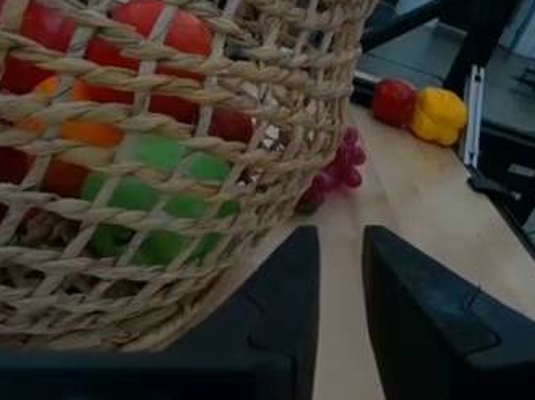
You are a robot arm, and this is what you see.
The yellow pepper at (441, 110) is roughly 6.8 centimeters across.
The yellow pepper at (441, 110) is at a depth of 70.9 centimeters.
